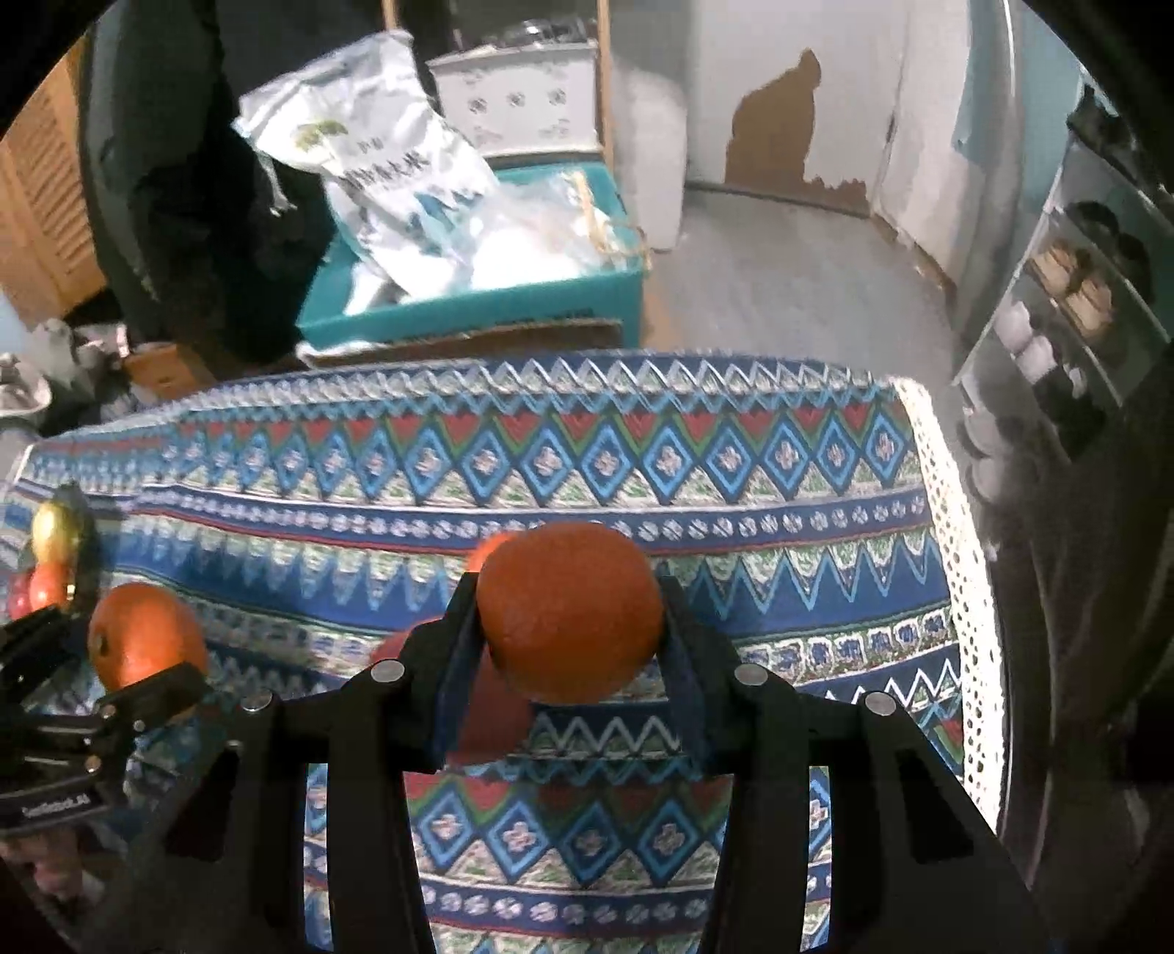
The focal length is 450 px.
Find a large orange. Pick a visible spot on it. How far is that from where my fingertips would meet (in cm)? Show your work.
Where the fingertips would meet: at (571, 599), depth ≈ 12.9 cm
Large orange: at (569, 597), depth ≈ 9.0 cm
Ahead = object depth − fingertip depth = 9.0 − 12.9 = -3.9 cm
Right of the fingertips ≈ -0.1 cm
Down from the fingertips ≈ -1.1 cm
Straight-line distance = √(ahead² + right² + down²) = √((-3.9)² + (-0.1)² + (-1.1)²) = 4.1 cm
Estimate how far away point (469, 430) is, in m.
0.268
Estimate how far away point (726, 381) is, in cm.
26.6
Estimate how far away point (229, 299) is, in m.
0.470
